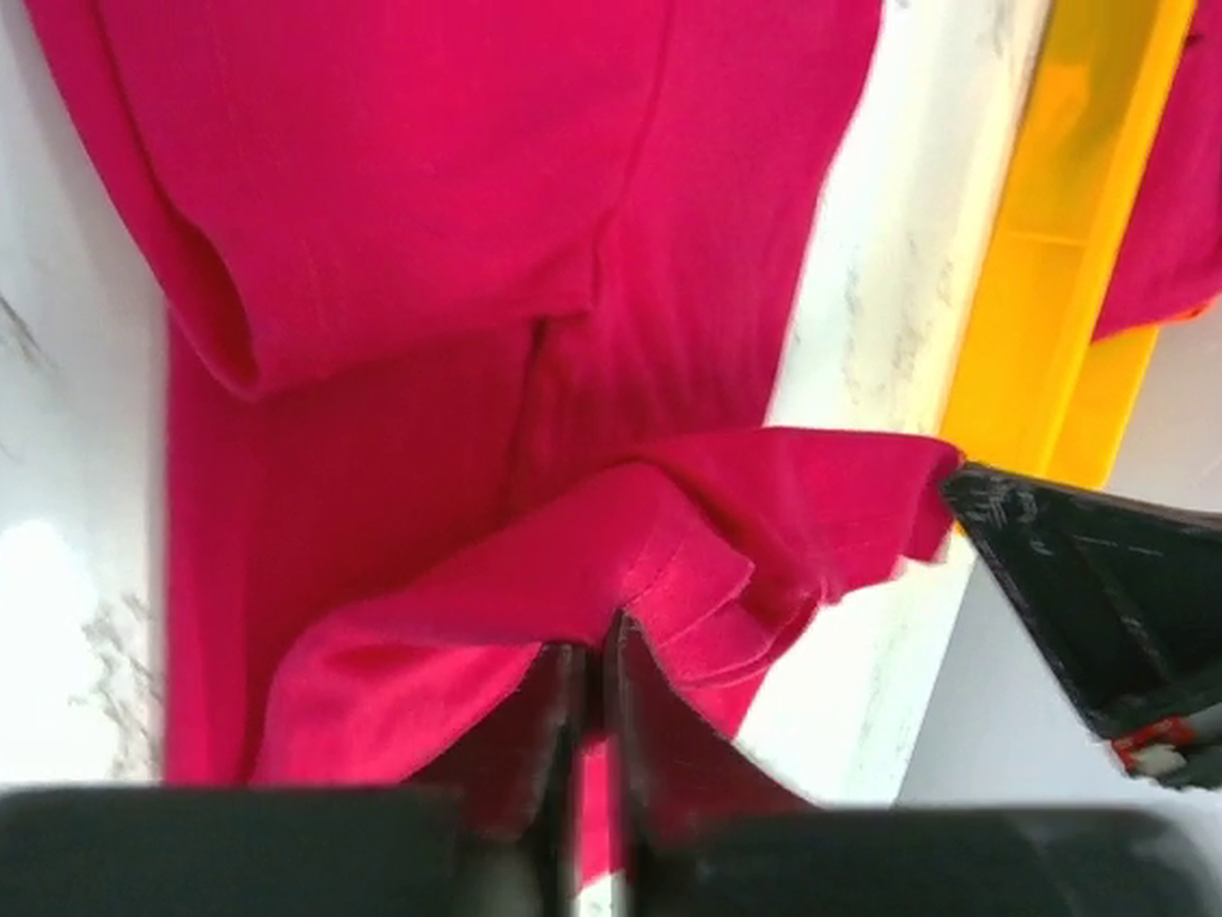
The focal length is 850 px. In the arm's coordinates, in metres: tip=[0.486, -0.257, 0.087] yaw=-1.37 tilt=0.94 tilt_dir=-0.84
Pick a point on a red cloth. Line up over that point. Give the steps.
Red cloth: at (473, 248)
Spot straight below the gripper: (505, 587)
Error right in the image ≈ 0.028 m, after correcting for the viewing angle (in raw pixels, the point is left of the landing spot)
Error up in the image ≈ 0.057 m
Image right, in the arm's axes = (cos(yaw), sin(yaw)) = (cos(-1.37), sin(-1.37)) = (0.199, -0.980)
Image up, in the arm's axes = (-sin(yaw), cos(yaw)) = (0.980, 0.199)
Move = error right * image right + error up * image up = 0.028 * (0.199, -0.980) + 0.057 * (0.980, 0.199) = (0.061, -0.016) m
Goal = tip + move = (0.486, -0.257) + (0.061, -0.016) = (0.547, -0.273) m
Length of the move = sqrt(0.061^2 + (-0.016)^2) = 0.063 m
Lined up before moving (within 0.02 m)? 0.063 >= 0.02, so no
